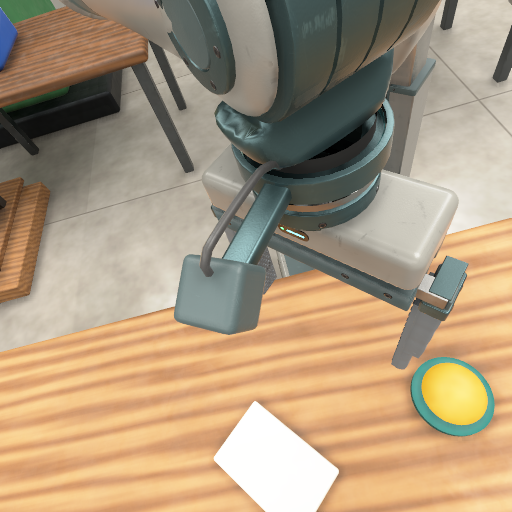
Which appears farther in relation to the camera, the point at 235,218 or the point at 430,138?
the point at 430,138

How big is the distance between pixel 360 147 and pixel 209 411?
0.64 metres

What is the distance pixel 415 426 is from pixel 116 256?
173.9cm

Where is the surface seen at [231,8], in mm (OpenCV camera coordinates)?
(-6, -57, 82)

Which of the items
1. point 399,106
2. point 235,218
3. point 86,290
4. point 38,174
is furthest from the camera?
point 38,174

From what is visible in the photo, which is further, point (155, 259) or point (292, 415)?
point (155, 259)

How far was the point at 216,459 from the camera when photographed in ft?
2.02

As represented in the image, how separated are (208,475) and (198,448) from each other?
1.84 inches

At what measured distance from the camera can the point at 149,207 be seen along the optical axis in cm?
211.2

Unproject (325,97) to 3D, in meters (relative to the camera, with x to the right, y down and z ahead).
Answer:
(0.025, -0.057, 0.129)

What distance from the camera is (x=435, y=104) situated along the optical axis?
207.9cm

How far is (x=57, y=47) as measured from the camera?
173.6 centimetres

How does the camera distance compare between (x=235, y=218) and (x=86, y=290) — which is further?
(x=86, y=290)

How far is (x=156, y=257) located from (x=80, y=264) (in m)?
0.46

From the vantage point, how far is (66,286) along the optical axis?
1922 millimetres

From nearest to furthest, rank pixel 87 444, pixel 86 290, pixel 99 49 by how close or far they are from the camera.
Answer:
1. pixel 87 444
2. pixel 99 49
3. pixel 86 290

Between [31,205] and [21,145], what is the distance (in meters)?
0.91

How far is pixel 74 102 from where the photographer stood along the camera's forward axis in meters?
2.60

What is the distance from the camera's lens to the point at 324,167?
13.8cm

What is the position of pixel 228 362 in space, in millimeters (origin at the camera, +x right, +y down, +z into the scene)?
(-55, 213, 712)

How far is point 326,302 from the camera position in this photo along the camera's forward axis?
73.7cm

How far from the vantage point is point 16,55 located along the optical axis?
5.861 ft

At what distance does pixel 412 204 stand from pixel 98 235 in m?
2.15
